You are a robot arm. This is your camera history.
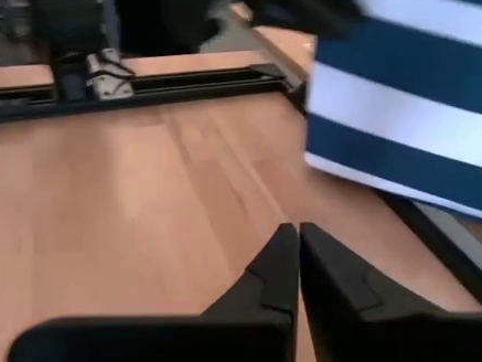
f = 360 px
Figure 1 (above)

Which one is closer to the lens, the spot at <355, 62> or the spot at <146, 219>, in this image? The spot at <355, 62>.
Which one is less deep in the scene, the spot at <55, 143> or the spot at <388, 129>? The spot at <388, 129>.
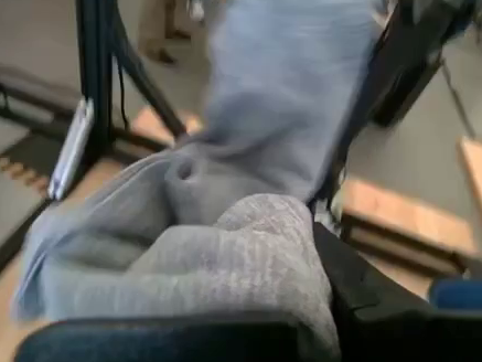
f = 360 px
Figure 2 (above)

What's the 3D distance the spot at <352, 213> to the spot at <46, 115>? Roughly 58.9 cm.
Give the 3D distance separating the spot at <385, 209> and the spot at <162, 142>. Roughly 46.5 cm.
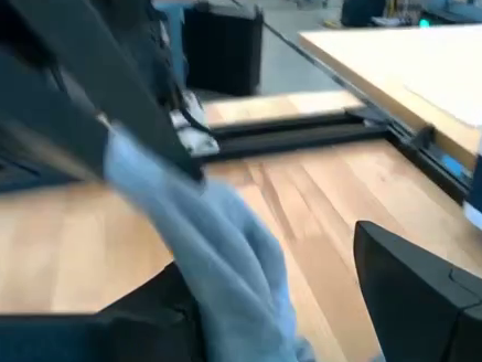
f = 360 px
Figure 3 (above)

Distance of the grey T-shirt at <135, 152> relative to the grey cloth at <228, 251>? Roughly 3.0 cm.
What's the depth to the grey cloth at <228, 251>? Roughly 8.1 cm.
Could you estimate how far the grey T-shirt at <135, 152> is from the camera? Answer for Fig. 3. Roughly 7.0 cm.
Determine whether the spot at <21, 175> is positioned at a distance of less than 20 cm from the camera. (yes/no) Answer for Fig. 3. No.
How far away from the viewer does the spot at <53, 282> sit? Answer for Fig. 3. Roughly 35.2 cm.
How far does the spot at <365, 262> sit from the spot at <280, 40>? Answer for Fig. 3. Roughly 392.8 cm.
